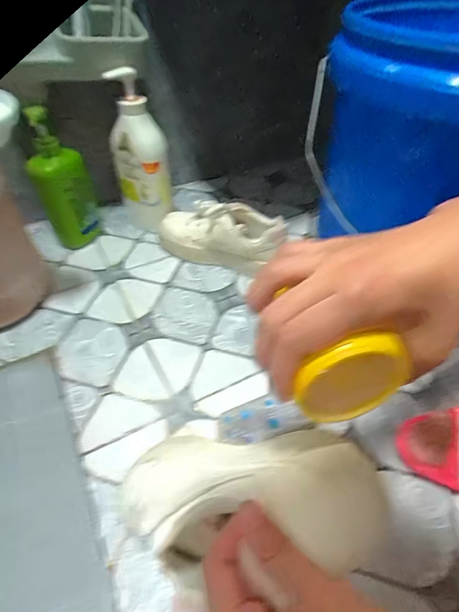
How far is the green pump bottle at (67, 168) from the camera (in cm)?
64.5
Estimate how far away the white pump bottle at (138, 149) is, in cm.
66.6
